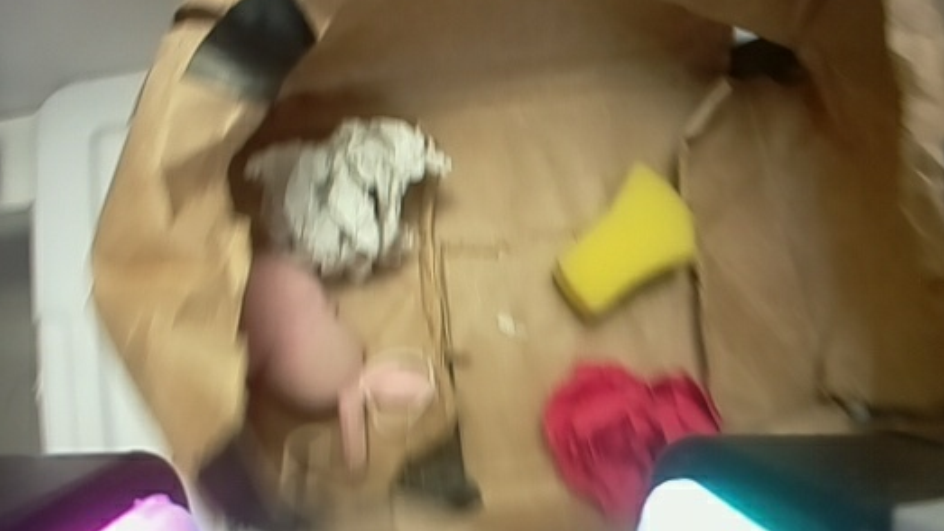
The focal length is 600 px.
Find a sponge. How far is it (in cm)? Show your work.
Pixel: (643, 237)
Edges: (583, 313), (677, 194)
Size in the image = sqrt((677 - 583)**2 + (313 - 194)**2) = 152 px
True size ~ 5.9 cm
Distance from the camera = focal length * true size / size in the image = 600 * 5.9 / 152 = 23.3 cm
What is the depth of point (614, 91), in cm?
26.5
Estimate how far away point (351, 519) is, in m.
0.124
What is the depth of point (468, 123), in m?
0.263
